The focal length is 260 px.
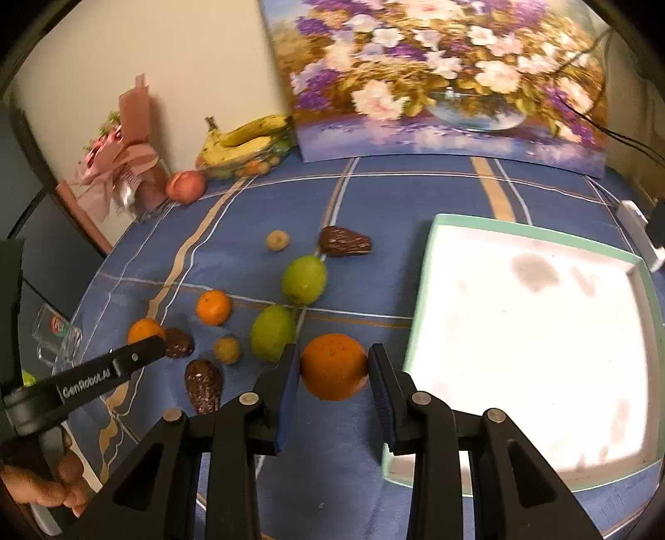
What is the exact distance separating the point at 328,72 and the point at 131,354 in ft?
1.444

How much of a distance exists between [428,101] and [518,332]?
0.345m

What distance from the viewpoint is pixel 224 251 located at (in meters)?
0.328

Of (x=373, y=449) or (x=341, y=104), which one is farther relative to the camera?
(x=341, y=104)

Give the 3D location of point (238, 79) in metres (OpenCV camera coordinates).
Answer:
(-0.193, -0.429, 0.376)

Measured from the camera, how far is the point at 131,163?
1.164 ft

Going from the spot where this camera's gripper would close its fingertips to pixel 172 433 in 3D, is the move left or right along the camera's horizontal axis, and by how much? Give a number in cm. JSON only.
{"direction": "left", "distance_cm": 4.8}

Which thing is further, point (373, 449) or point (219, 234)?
point (219, 234)

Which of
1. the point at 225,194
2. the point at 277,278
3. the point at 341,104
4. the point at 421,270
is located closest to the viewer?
the point at 421,270

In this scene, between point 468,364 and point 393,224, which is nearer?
point 468,364

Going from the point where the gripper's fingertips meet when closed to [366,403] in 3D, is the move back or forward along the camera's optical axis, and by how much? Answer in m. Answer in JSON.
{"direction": "forward", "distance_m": 0.048}

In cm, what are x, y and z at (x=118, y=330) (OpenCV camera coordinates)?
(-34.4, 7.4, 30.0)

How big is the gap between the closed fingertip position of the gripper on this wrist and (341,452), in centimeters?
9.2

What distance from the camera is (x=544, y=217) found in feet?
0.724

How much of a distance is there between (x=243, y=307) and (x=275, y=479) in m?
0.175

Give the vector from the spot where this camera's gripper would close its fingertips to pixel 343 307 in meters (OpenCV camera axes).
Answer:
(0.010, -0.016, 0.103)

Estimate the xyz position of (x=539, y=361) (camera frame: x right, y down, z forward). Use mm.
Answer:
(169, 62, 149)

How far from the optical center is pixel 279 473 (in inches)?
6.12

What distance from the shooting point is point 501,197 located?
0.829 feet

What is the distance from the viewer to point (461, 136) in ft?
1.030

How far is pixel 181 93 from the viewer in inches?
15.80

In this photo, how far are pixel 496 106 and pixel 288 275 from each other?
395 millimetres

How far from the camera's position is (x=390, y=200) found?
0.299m

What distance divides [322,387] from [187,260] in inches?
12.75

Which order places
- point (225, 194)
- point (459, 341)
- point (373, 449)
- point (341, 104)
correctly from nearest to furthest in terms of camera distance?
point (373, 449), point (459, 341), point (341, 104), point (225, 194)

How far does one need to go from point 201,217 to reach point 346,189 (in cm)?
26.9

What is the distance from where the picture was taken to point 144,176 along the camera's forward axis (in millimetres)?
405
